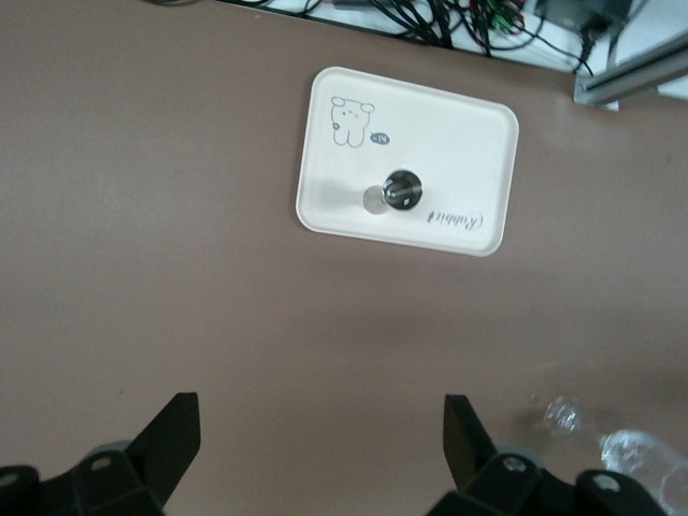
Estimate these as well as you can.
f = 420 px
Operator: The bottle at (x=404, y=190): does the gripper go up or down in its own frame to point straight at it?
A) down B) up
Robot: B
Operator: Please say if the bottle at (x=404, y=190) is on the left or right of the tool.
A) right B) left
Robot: A
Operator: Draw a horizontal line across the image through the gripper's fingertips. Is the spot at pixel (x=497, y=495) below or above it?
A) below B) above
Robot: A
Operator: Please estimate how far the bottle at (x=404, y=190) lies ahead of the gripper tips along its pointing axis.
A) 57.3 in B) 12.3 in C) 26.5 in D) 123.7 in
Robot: B
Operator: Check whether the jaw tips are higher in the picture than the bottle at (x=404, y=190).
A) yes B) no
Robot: B
